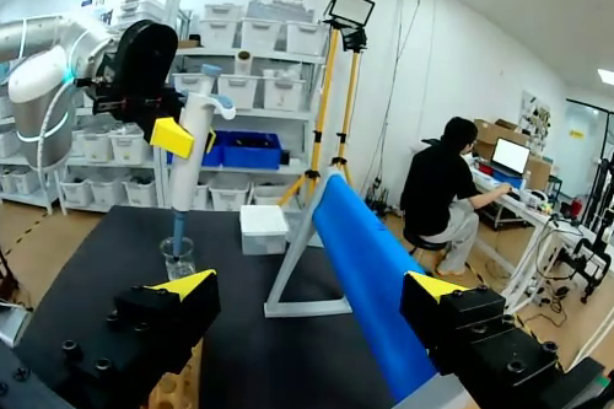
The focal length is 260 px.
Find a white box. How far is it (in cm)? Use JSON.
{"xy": [264, 227], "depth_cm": 57.0}
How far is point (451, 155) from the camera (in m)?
1.38
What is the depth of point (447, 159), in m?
1.37
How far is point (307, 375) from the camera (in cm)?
30.3
